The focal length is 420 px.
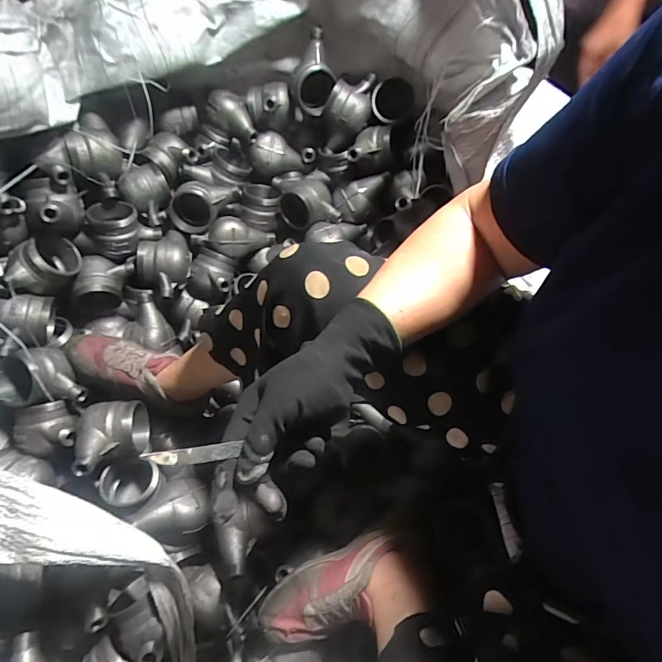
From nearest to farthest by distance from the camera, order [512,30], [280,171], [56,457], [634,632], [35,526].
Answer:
[634,632] → [35,526] → [512,30] → [56,457] → [280,171]

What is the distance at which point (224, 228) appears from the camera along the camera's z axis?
31.04 inches

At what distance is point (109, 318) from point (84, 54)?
411 mm

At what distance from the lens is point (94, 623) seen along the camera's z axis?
490mm

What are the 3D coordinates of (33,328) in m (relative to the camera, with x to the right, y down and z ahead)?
(-0.465, -0.004, 0.647)

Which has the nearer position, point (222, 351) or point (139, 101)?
point (222, 351)

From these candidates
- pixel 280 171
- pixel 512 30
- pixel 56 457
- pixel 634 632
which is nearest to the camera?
pixel 634 632

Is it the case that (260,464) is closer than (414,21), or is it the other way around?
(260,464)

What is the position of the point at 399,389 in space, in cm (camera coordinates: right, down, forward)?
(7.1, 6.1, 43.8)

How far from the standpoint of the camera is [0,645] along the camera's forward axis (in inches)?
19.31

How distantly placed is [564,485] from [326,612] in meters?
0.32

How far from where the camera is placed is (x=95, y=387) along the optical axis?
65.7cm

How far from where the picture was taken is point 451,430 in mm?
454

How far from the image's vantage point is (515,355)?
1.322 feet

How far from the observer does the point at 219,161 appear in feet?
2.65

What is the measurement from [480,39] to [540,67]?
26.4cm

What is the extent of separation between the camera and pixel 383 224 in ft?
2.76

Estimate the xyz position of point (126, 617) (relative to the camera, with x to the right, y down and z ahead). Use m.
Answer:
(-0.245, 0.343, 0.499)

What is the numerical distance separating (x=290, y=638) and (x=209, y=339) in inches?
15.05

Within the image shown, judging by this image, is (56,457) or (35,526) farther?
(56,457)

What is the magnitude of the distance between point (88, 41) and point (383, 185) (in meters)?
0.52

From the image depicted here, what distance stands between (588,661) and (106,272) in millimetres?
766

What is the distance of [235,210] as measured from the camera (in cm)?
83.1
